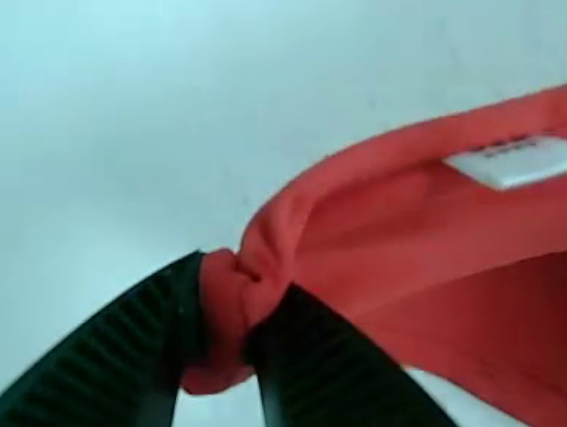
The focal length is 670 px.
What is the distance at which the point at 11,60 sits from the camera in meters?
0.338

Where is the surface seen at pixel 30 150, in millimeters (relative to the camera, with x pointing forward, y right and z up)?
(337, -130, 32)

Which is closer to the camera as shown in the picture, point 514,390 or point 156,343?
point 156,343

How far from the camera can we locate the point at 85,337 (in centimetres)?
10.6

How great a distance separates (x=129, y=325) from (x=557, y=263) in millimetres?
207

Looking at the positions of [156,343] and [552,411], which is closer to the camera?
[156,343]

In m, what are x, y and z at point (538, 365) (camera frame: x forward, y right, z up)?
(0.278, 0.100, -0.059)

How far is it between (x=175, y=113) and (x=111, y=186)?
48mm

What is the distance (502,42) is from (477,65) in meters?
0.014

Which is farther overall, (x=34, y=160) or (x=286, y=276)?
(x=34, y=160)

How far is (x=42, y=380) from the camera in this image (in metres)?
0.095

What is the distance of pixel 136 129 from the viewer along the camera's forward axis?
12.90 inches

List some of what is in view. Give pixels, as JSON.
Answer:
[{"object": "red shirt", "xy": [495, 227]}]

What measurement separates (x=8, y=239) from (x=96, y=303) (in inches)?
2.26

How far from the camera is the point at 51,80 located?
0.335 meters

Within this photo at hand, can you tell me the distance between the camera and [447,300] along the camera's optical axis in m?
0.273

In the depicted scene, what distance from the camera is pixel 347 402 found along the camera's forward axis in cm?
9.5

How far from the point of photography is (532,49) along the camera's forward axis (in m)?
0.294
